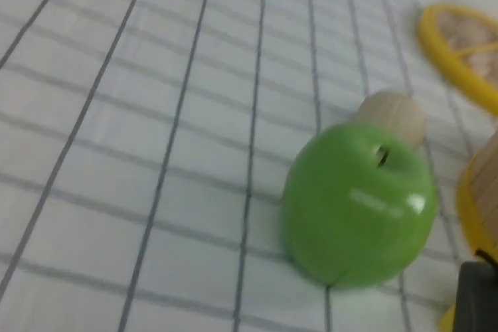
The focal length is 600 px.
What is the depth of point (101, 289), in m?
0.254
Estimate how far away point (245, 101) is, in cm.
40.6
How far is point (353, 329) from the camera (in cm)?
30.3
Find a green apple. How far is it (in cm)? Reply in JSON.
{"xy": [360, 196], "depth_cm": 28.0}
